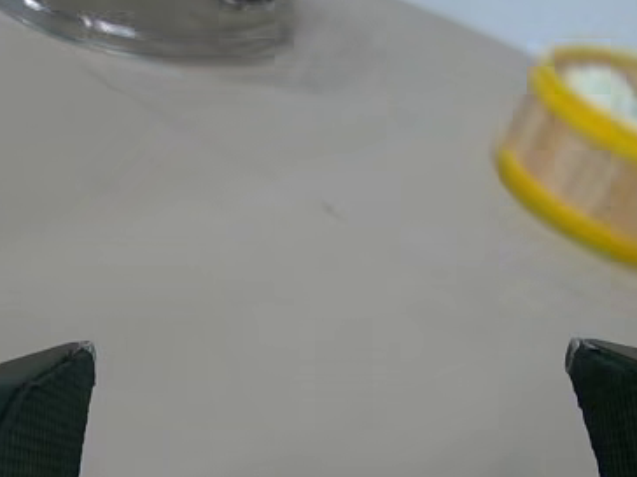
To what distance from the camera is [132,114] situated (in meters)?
0.35

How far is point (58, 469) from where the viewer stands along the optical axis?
0.08 metres

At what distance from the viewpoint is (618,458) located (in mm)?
90

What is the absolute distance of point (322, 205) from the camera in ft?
1.06

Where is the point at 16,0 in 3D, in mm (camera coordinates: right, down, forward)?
(-178, -141, 405)

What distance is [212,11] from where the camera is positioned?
421 millimetres

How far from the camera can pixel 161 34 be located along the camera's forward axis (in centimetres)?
41.3

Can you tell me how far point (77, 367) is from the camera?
9.0 cm

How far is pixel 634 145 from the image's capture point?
0.33m

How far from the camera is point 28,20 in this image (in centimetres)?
40.7
